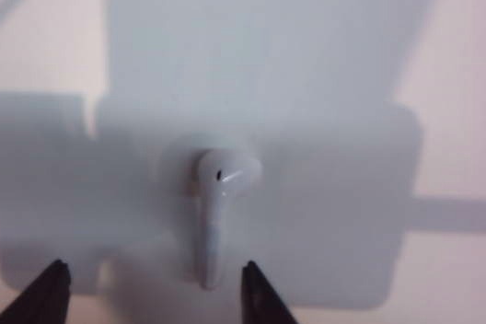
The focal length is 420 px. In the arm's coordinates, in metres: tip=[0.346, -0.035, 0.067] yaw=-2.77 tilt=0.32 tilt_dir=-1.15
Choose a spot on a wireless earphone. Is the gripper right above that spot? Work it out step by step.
Wireless earphone: at (214, 209)
Spot straight below the gripper: (170, 213)
Error right in the picture ≈ 0.013 m
Error up in the picture ≈ 0.003 m
Picture right, in the arm's axes = (cos(yaw), sin(yaw)) = (cos(-2.77), sin(-2.77)) = (-0.932, -0.363)
Picture up, in the arm's axes = (-sin(yaw), cos(yaw)) = (0.363, -0.932)
Move = error right × picture right + error up × picture up = 0.013 × (-0.932, -0.363) + 0.003 × (0.363, -0.932) = (-0.011, -0.008) m
Goal = tip + move = (0.346, -0.035) + (-0.011, -0.008) = (0.335, -0.043) m
Distance to move = √((-0.011)² + (-0.008)²) = 0.014 m
Lined up (within 0.02 m)? 0.014 < 0.02, so yes
